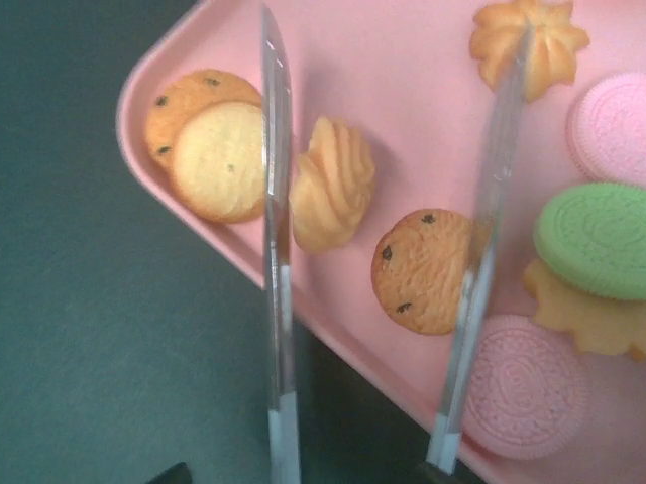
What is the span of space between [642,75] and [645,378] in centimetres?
10.7

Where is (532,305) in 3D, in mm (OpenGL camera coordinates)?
(70, -21, -149)

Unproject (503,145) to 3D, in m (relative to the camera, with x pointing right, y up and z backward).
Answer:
(0.065, 0.035, -0.161)

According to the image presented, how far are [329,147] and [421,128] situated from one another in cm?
4.6

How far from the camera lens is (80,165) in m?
0.156

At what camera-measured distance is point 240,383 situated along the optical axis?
0.145 m

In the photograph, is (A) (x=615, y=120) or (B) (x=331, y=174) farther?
(A) (x=615, y=120)

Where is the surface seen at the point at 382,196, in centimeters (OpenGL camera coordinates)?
(2.1, 1.6, -15.7)

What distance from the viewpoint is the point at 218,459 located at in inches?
5.53

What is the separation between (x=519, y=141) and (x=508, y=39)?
0.119ft

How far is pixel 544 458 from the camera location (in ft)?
0.460

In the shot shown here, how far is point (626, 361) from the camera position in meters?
0.147

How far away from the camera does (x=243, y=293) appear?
150 millimetres

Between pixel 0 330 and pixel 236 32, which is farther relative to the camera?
pixel 236 32

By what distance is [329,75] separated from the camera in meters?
0.164

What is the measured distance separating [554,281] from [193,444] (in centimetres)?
12.7

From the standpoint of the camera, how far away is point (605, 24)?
0.172 metres

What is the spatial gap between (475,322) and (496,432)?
1.35 inches

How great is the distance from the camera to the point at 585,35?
0.164 m

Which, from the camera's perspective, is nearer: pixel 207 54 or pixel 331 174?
pixel 331 174

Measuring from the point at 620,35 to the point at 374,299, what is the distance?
0.454 feet
